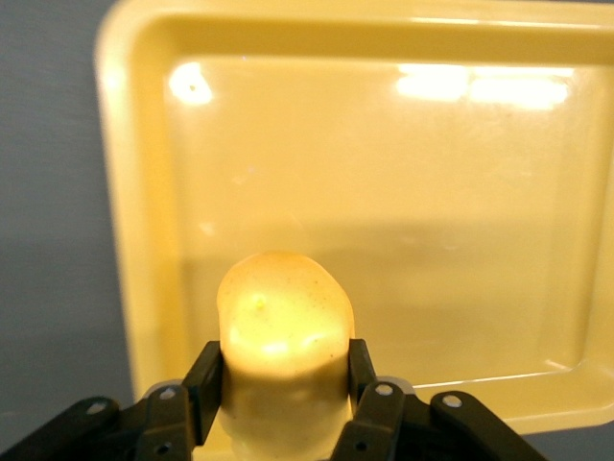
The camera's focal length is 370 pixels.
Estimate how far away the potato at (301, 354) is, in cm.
14.3
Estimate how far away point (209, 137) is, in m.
0.212
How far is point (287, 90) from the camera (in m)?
0.214
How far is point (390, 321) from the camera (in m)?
0.251
